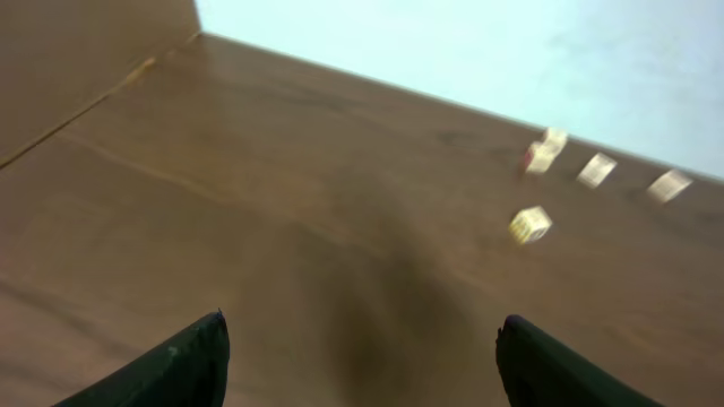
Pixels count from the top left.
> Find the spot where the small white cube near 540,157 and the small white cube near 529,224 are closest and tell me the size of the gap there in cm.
10.1 cm
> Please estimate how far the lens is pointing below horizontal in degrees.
51 deg
